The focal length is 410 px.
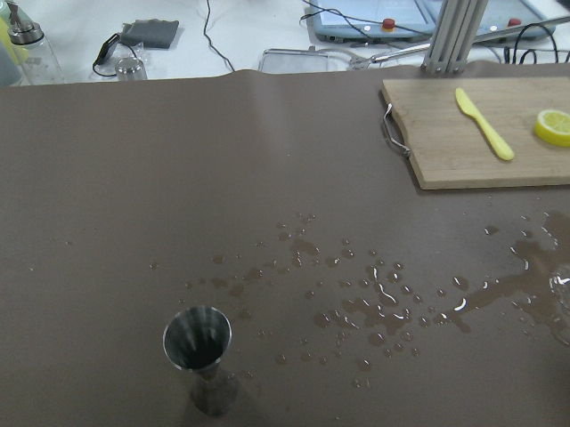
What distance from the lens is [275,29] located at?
103.9 centimetres

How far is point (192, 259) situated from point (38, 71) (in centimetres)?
50.2

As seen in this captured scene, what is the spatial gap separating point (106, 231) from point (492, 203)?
0.482 m

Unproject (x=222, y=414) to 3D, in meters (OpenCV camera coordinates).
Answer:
(-0.056, 0.175, 0.366)

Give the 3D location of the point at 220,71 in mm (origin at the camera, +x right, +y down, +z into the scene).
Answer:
(-142, -317, 908)

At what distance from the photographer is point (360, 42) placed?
3.247 ft

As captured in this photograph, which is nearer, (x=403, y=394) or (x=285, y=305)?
(x=403, y=394)

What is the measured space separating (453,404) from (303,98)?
485 millimetres

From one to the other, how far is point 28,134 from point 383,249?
526mm

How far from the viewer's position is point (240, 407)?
14.53 inches

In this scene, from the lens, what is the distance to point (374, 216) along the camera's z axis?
1.690ft

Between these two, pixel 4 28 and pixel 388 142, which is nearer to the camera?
pixel 388 142

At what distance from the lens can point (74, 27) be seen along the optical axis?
40.33 inches

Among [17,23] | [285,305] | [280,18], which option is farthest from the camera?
[280,18]

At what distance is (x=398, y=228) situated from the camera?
503mm

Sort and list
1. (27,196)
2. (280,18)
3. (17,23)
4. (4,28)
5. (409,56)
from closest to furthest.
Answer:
(27,196) → (17,23) → (4,28) → (409,56) → (280,18)

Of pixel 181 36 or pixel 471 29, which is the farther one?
pixel 181 36

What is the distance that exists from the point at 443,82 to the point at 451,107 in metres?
0.070

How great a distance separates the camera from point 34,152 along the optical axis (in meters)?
0.579

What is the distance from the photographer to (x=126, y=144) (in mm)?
592

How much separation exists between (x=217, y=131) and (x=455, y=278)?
38.2 cm

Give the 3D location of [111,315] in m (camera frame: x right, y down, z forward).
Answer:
(-0.178, 0.102, 0.424)

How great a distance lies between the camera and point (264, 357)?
1.309ft
